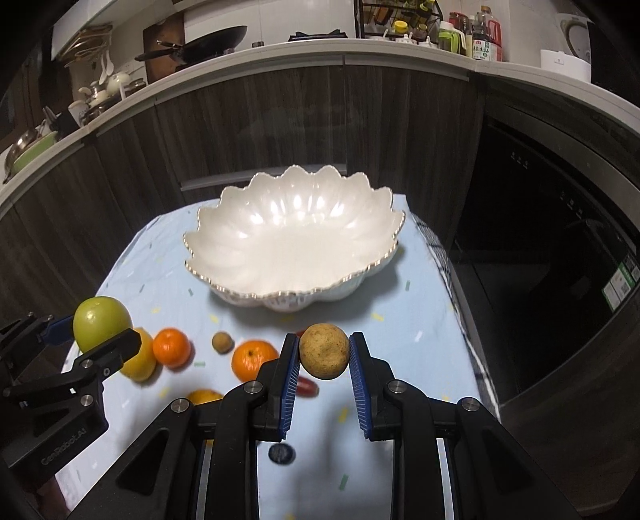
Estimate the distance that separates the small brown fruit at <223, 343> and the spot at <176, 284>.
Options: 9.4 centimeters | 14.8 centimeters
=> 14.8 centimeters
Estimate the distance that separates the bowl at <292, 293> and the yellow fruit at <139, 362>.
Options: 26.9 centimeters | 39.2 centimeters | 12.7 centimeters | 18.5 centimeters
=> 18.5 centimeters
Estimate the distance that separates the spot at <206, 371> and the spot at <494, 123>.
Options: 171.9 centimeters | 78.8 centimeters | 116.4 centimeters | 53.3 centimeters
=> 78.8 centimeters
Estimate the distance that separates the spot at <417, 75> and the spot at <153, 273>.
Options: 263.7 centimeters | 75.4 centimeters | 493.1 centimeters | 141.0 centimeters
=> 75.4 centimeters
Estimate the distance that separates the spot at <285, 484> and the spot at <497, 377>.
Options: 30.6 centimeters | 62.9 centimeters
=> 62.9 centimeters
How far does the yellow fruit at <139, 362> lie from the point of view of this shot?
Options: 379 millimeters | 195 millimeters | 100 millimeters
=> 195 millimeters
